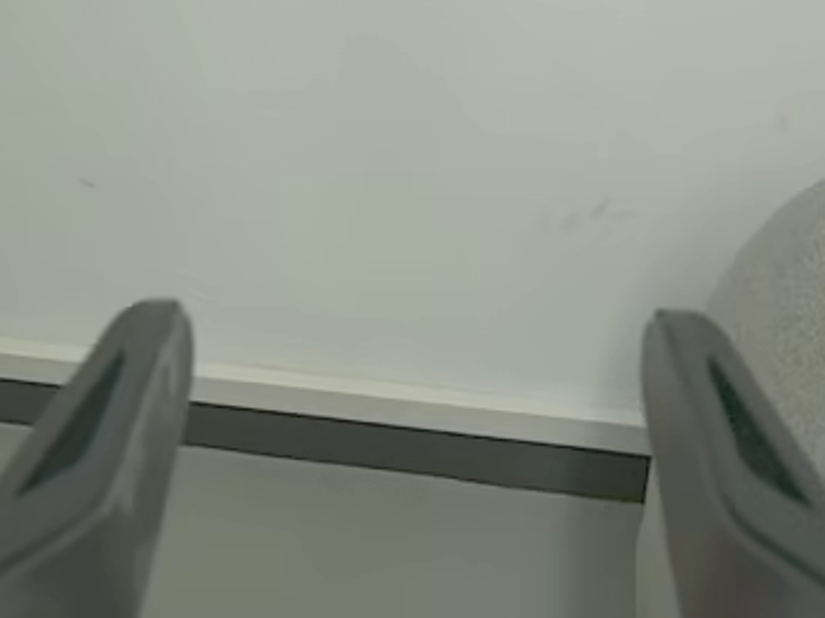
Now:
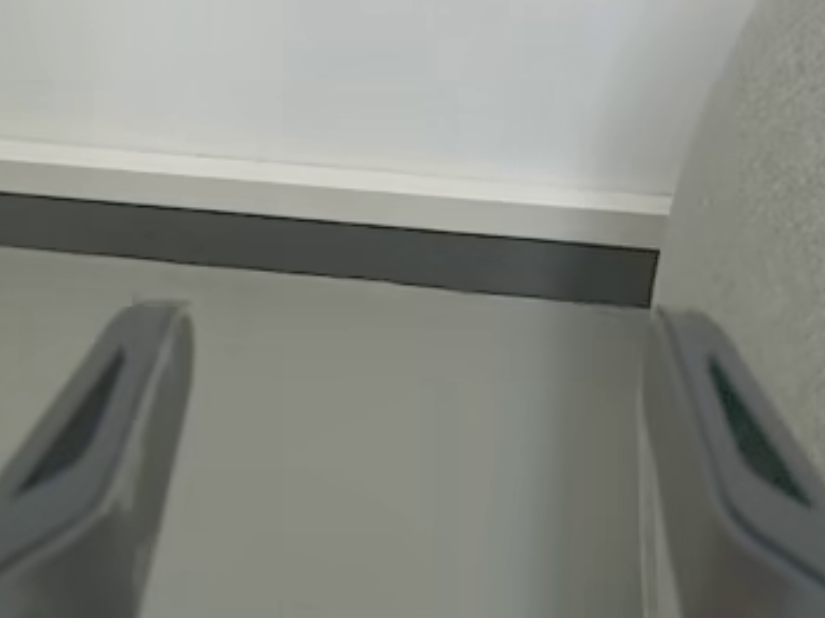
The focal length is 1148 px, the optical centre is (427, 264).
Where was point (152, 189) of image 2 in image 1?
[253, 397]
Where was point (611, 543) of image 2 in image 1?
out of view
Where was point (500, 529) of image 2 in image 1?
out of view
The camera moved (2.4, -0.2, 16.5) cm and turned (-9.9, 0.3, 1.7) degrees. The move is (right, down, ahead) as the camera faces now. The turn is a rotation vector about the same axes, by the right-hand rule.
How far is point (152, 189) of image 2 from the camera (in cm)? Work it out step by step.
Match in image 1: (253, 397)
Lens distortion: small
Without the rotation = (253, 397) rotated by (9.9, -0.3, -1.7) degrees = (249, 203)
Shift in x = 249 - 152 = 97 px
Pixels from centre = 249 - 427 = -178 px
Depth = (focal length · move right - pixels from centre · move ahead) / shift = (1148 · 2.4 - (-178) · 16.5) / 97 = (2755.2 - (-2937)) / 97 = 5692.2 / 97 = 58.7 cm
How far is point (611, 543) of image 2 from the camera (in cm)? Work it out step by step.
Match in image 1: out of view, so can't triangulate
Depth ≈ 51.1 cm
